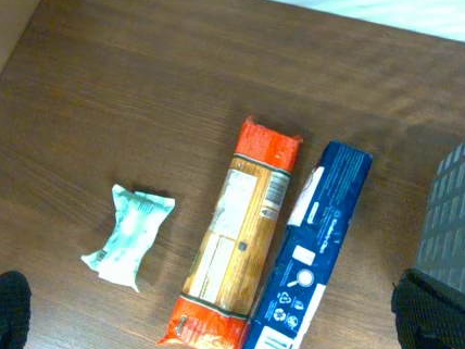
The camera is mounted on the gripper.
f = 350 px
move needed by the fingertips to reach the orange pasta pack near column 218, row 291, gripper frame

Should be 0.8 cm left, 23.9 cm down and 23.3 cm forward.

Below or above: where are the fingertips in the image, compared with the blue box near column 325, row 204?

In the image, the fingertips are below the blue box near column 325, row 204.

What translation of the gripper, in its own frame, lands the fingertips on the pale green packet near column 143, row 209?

Measured from the fingertips in the tool frame, the pale green packet near column 143, row 209 lies 10.4 cm left, 17.5 cm down and 30.8 cm forward.

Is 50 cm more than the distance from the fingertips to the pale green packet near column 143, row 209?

yes

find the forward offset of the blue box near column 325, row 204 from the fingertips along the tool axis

The blue box: 26.1 cm.

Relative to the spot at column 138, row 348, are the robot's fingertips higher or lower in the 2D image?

The robot's fingertips are higher in the 2D image.

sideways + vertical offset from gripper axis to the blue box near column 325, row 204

To center the blue box near column 325, row 204 on the tool axis, the gripper moves 11.0 cm right and 13.8 cm down.

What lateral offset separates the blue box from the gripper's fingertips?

Just about 11.0 cm right.

